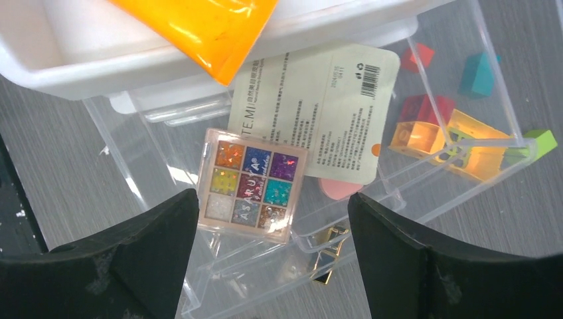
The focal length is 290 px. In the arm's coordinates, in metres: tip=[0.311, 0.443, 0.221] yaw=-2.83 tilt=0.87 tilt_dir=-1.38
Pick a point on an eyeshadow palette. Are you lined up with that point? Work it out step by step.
Eyeshadow palette: at (253, 169)
Where the gripper would land if it went straight down: (263, 188)
Gap right in the image: about -0.006 m
Gap up in the image: about 0.014 m
Image right, in the arm's axes = (cos(yaw), sin(yaw)) = (cos(-2.83), sin(-2.83)) = (-0.952, -0.307)
Image up, in the arm's axes = (-sin(yaw), cos(yaw)) = (0.307, -0.952)
Move = gap right * image right + gap up * image up = -0.006 * (-0.952, -0.307) + 0.014 * (0.307, -0.952) = (0.010, -0.011) m
New position = tip + move = (0.311, 0.443) + (0.010, -0.011) = (0.321, 0.432) m
Distance to move = sqrt(0.010^2 + (-0.011)^2) = 0.015 m
Lined up (within 0.02 m)? 0.015 < 0.02, so yes
